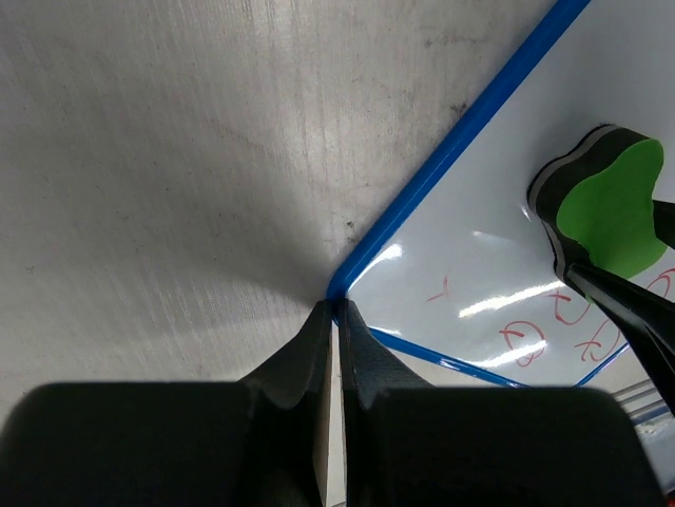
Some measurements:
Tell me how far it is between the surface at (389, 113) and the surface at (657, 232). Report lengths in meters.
approximately 0.12 meters

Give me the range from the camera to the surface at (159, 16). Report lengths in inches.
approximately 3 inches

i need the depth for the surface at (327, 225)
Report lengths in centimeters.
approximately 13 centimeters

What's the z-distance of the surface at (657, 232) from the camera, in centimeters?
approximately 15 centimeters

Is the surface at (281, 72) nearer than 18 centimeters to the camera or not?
yes

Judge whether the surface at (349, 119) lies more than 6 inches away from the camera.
no

